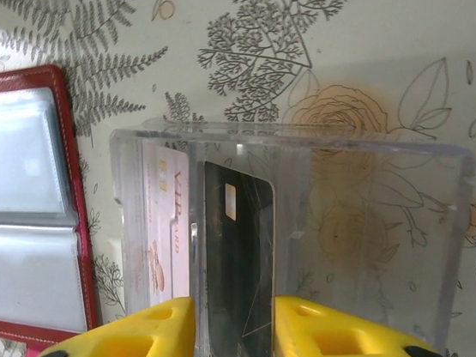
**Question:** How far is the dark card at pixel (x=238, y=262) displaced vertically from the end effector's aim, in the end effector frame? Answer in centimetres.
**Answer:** 0.4 cm up

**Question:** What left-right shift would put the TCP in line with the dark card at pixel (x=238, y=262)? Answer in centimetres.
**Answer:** 0.2 cm right

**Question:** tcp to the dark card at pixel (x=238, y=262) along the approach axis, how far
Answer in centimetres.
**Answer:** 1.7 cm

